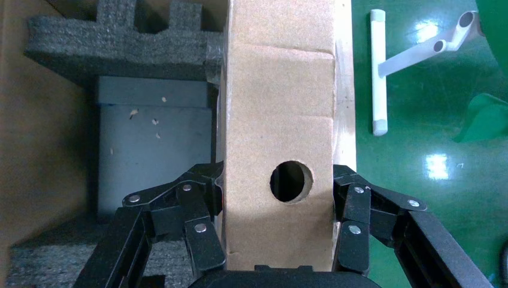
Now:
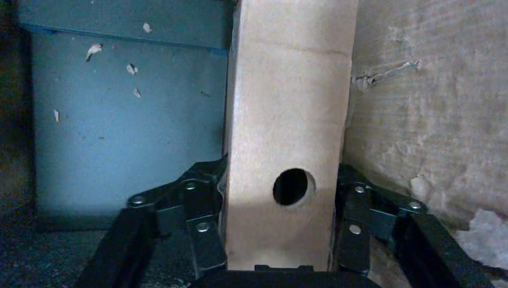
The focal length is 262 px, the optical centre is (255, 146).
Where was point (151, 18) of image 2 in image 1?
[166, 94]
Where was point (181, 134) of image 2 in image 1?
[185, 159]
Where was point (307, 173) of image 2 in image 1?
moved
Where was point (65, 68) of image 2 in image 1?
[117, 124]
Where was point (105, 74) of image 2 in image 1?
[139, 125]
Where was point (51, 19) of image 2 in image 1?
[113, 99]
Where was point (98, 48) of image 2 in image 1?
[136, 111]
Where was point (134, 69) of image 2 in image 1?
[156, 121]
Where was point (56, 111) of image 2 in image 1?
[111, 149]
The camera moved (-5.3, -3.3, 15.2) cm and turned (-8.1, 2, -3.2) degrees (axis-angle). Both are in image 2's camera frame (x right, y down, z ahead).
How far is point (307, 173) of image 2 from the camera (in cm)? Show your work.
Match in image 1: it moved, so can't triangulate
Estimated depth ~ 12.3 cm
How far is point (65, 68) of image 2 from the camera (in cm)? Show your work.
Match in image 1: (117, 124)
Lens distortion: small
Corrected for the turn = (117, 124) rotated by (8.1, -2, 3.2) degrees = (104, 77)
Disparity in x = 104 - 65 = 39 px
Pixels from centre = 104 - 255 = -151 px
Depth = (focal length * move right - pixels from centre * move ahead) / disparity = (262 * (-5.3) - (-151) * 15.2) / 39 = (-1388.6 - (-2295.2)) / 39 = 906.6 / 39 = 23.2 cm
